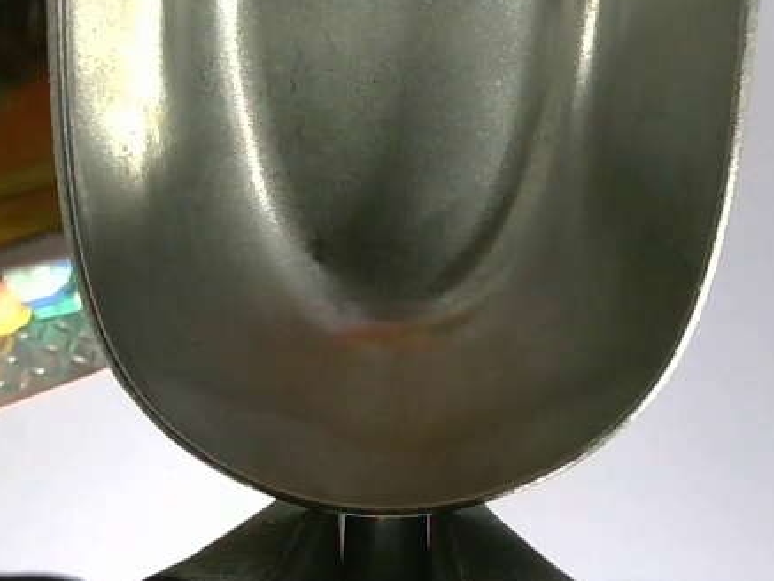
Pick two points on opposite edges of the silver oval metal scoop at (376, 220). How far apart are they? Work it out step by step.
True size ≈ 9.0 cm
Edges: (66, 220), (723, 220)
Size in the image = 723 - 66 = 657 px
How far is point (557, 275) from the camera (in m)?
0.110
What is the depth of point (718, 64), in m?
0.091
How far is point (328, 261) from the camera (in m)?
0.116
